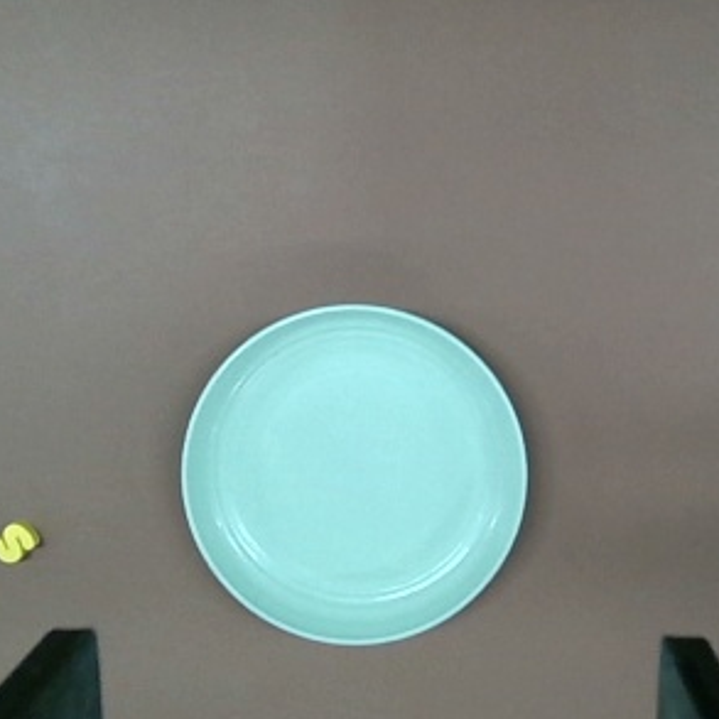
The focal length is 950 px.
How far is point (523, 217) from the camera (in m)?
0.563
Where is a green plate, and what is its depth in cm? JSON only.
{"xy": [354, 474], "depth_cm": 56.7}
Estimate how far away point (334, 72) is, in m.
0.557
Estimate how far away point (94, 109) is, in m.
0.558
